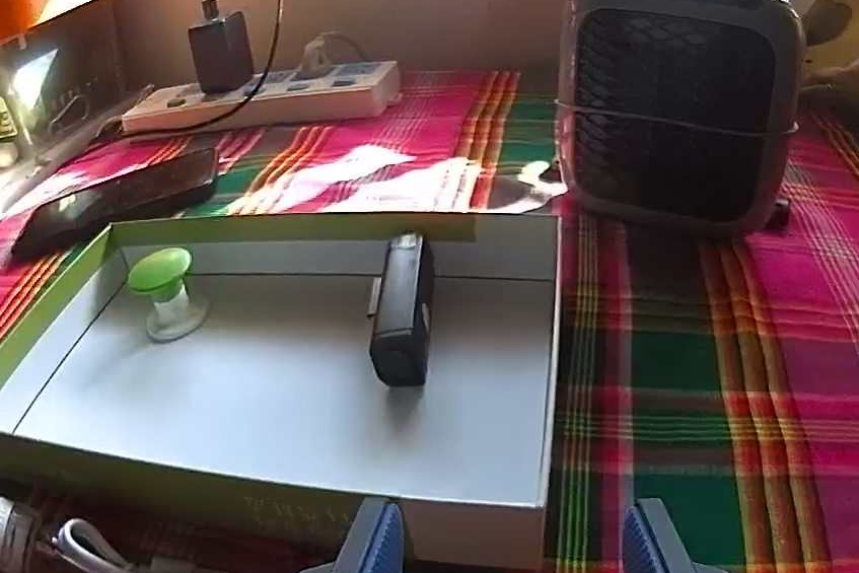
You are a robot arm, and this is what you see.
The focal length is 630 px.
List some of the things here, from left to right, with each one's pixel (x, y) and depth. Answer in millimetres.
- green and white knob: [159, 276], 247 mm
- black smartphone: [170, 187], 360 mm
- white power strip: [363, 89], 434 mm
- black rectangular device: [400, 343], 221 mm

